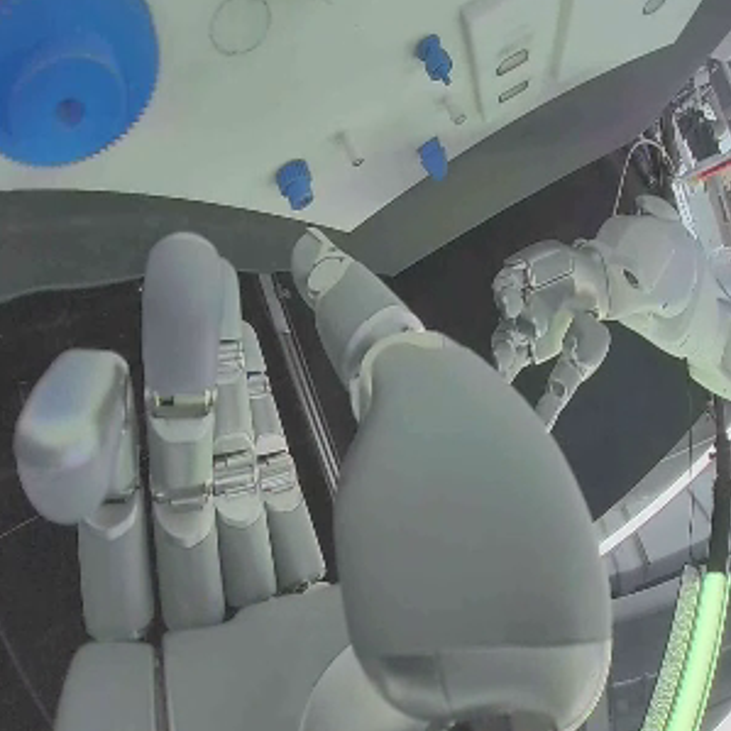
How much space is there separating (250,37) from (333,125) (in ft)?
0.284

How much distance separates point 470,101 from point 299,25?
0.157 metres

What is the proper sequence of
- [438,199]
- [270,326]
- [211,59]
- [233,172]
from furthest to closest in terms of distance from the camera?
[270,326] → [438,199] → [233,172] → [211,59]

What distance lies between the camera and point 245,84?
121mm

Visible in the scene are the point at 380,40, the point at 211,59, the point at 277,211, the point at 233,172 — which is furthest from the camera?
the point at 277,211

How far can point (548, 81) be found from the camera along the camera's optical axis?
0.700ft

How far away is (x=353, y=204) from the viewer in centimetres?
30.8

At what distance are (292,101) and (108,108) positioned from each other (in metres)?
0.096

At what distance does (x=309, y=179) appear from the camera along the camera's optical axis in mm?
201

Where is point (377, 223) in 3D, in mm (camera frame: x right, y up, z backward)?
(17, 140, -395)

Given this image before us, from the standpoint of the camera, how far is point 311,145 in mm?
190

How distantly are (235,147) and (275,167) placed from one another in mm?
39

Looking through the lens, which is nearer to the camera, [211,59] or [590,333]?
[211,59]

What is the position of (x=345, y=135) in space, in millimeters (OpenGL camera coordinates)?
(-11, 120, -197)

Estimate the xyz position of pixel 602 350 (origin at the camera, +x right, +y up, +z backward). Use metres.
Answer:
(0.216, 0.014, -0.260)

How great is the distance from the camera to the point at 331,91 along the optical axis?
0.504 feet

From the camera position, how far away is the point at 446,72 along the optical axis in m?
0.149

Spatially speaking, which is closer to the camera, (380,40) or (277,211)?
(380,40)

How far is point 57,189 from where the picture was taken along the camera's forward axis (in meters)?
0.100

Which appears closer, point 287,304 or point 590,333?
point 590,333

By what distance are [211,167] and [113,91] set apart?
93 millimetres

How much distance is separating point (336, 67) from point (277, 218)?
136 millimetres

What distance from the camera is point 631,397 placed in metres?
1.104
